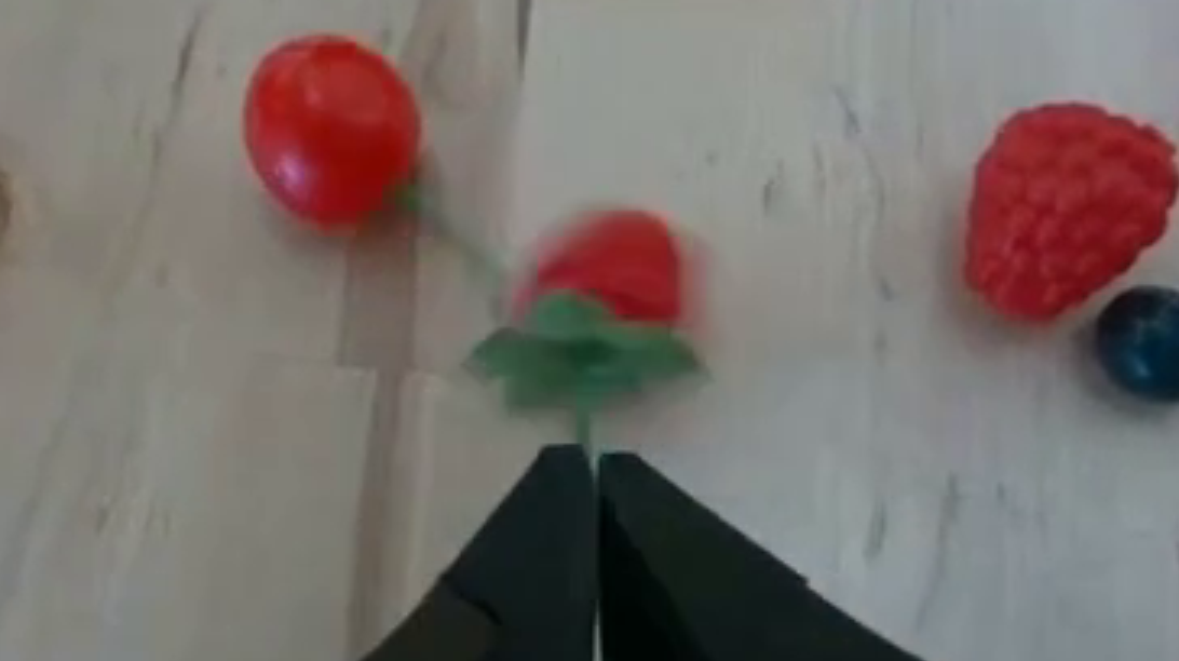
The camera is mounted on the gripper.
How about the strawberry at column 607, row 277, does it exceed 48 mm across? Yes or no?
No
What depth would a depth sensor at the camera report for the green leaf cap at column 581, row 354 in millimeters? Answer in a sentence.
It's about 137 mm away.
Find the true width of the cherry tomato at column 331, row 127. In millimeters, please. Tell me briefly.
roughly 25 mm
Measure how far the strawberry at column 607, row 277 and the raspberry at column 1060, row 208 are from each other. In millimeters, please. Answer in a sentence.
It comes to 56 mm.
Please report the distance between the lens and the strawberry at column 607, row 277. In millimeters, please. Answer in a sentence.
It's 140 mm away.
